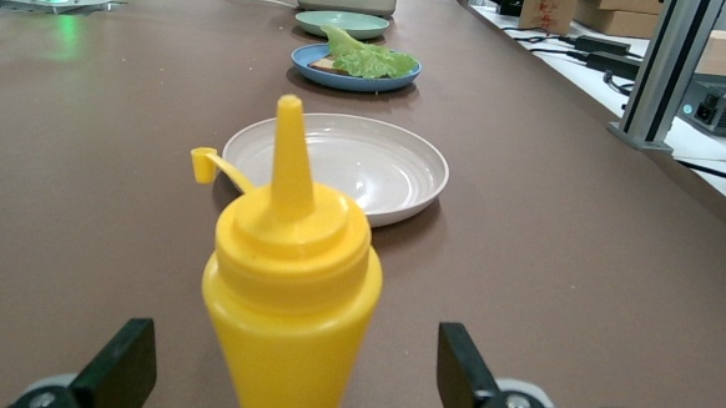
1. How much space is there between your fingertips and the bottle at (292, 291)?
6.4 centimetres in a straight line.
